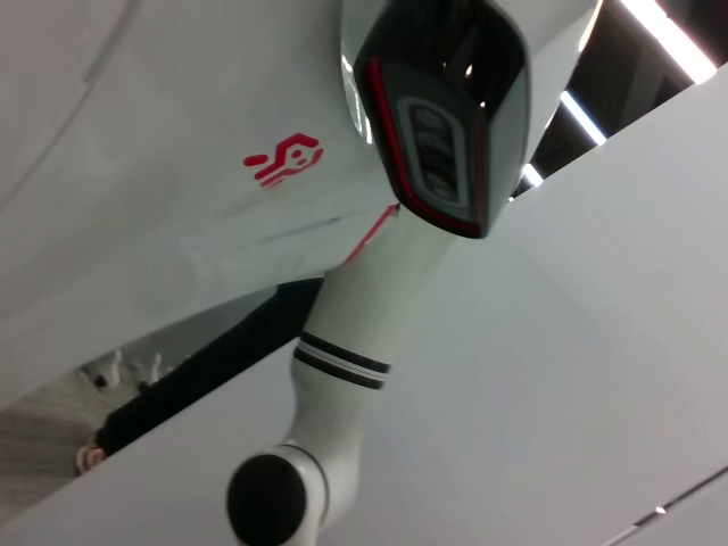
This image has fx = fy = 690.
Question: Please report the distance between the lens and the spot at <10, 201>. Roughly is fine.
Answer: Roughly 0.22 meters.

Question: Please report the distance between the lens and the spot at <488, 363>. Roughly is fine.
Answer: Roughly 0.80 meters.

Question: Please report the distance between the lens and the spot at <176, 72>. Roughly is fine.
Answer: Roughly 0.21 meters.

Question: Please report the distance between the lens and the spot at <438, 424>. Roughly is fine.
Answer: Roughly 0.78 meters.

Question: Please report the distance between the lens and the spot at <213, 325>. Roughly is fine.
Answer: Roughly 3.58 meters.

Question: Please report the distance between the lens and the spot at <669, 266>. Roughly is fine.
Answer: Roughly 0.80 meters.

